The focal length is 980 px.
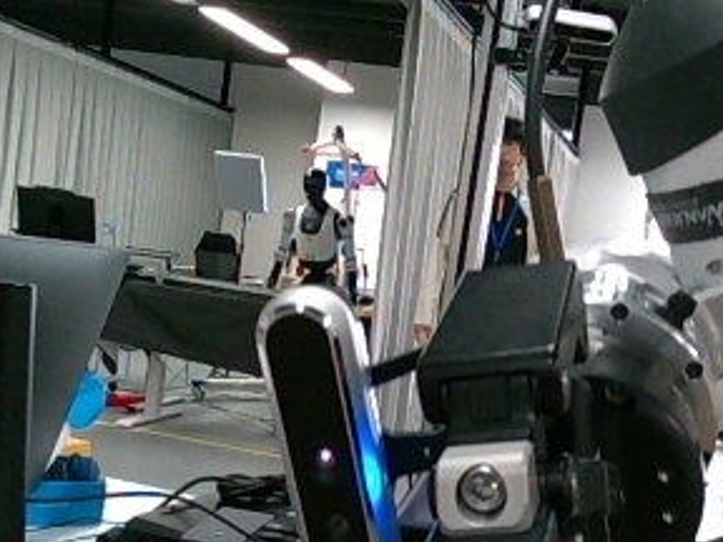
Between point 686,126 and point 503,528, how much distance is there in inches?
9.12

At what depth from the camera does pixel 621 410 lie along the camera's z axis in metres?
0.32

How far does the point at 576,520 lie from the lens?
0.20 meters

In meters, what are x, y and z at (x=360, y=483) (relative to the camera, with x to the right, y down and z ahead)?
(0.000, 0.064, 0.292)

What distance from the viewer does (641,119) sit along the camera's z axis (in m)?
0.36

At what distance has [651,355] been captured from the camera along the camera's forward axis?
336 millimetres

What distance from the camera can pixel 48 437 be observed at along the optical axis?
3.820ft

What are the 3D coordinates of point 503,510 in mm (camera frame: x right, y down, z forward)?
(24, 41, 162)

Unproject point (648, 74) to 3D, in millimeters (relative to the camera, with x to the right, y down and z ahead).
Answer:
(105, -72, 353)

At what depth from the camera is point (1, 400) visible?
3.124ft

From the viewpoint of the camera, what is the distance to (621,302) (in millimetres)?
359

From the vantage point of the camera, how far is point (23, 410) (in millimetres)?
964

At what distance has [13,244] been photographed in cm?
99.3
